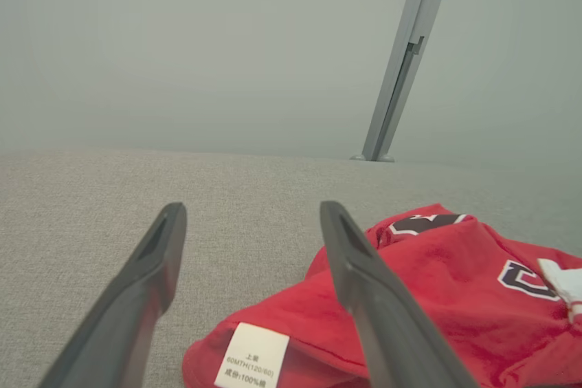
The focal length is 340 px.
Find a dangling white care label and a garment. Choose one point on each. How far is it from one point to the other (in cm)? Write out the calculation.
Dangling white care label: at (250, 367), depth ≈ 15.1 cm
Garment: at (580, 329), depth ≈ 18.4 cm
Difference across the image ≈ 18.9 cm
Depth difference = 18.4 - 15.1 = 3.3 cm
Distance = √(difference across the image² + depth difference²) = √(18.9² + 3.3²) = 19.2 cm
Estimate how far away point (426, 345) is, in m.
0.061
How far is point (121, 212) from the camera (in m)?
0.323
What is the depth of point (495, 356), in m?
0.182
